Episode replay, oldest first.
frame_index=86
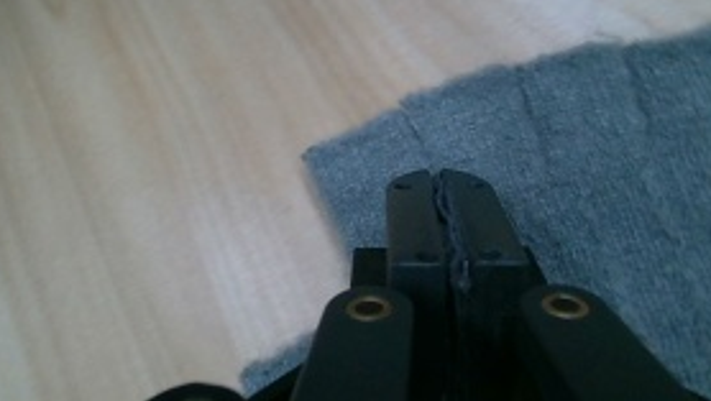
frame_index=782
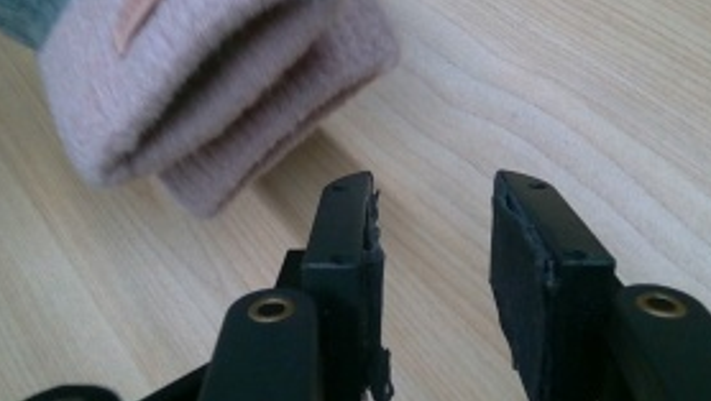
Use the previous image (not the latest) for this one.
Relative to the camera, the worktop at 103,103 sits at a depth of 146mm.
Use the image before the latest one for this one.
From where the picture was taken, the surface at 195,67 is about 142mm away.
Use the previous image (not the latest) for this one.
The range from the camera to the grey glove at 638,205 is 90mm.
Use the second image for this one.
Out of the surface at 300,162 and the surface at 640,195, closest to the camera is the surface at 640,195.
